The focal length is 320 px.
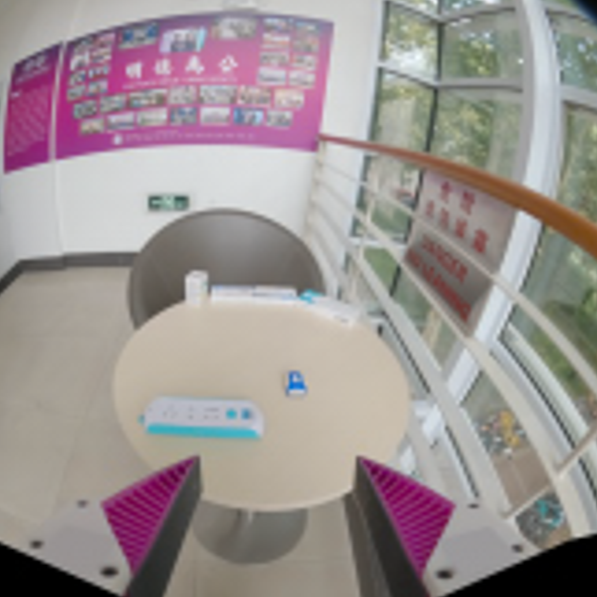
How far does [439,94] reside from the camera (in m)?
2.198

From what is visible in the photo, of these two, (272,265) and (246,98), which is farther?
(246,98)

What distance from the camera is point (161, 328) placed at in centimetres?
68.4

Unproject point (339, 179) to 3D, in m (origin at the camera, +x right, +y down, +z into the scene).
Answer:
(0.331, -0.959, 2.477)

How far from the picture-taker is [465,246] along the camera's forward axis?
68.3cm

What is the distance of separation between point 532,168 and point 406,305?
1.909m

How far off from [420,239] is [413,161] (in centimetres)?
25.0

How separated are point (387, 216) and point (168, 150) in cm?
192.4

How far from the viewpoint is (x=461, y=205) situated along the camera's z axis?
0.692 meters

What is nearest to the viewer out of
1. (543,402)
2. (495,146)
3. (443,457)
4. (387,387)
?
(387,387)

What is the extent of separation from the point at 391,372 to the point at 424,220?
1.511ft

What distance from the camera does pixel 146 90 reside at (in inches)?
73.46

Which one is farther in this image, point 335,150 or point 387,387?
point 335,150

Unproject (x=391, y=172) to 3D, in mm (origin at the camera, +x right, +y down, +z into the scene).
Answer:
(796, -1101, 2571)

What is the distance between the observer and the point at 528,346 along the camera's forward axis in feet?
4.998

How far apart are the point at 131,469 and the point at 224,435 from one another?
3.113ft

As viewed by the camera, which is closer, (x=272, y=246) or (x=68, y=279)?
(x=272, y=246)

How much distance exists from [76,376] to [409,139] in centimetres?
300.4

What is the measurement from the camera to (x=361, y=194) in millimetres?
2678

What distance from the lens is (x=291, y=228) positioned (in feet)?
8.705

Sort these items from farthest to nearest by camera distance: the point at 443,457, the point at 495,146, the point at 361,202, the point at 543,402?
the point at 361,202 → the point at 443,457 → the point at 495,146 → the point at 543,402

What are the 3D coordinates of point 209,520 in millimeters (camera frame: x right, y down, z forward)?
(-310, 774, 914)

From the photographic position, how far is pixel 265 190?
2461 mm
